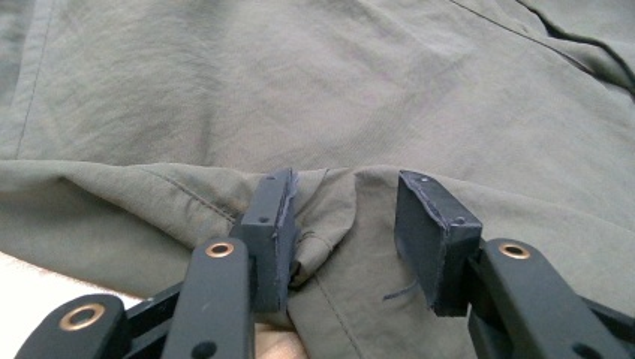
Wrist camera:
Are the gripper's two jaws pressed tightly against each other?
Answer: No, there is an open gap between them.
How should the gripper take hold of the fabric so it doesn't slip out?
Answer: Close the jaws firmly on a raised fold or the hem, then lift slowly.
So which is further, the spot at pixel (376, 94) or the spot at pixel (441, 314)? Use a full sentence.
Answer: Of the spot at pixel (376, 94) and the spot at pixel (441, 314), the one with the larger depth is the spot at pixel (376, 94).
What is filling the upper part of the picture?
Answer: It is a grey-green piece of fabric with seams.
